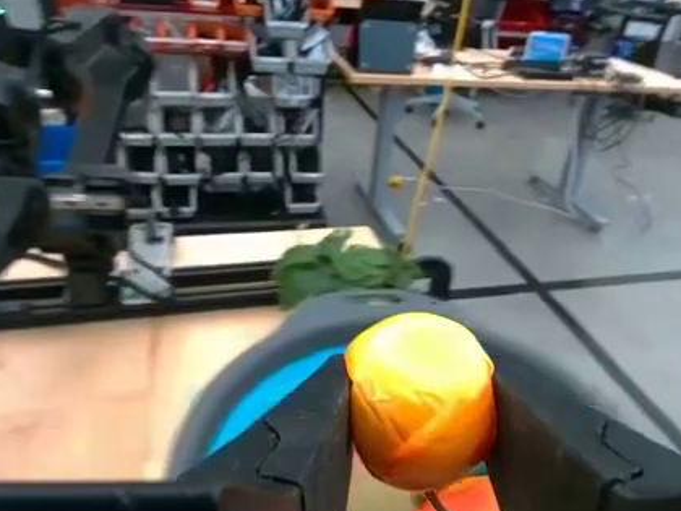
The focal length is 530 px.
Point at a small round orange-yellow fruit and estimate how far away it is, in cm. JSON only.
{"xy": [417, 362], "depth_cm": 9.0}
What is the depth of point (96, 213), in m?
0.406
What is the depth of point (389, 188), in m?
3.010
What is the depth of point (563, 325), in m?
2.156
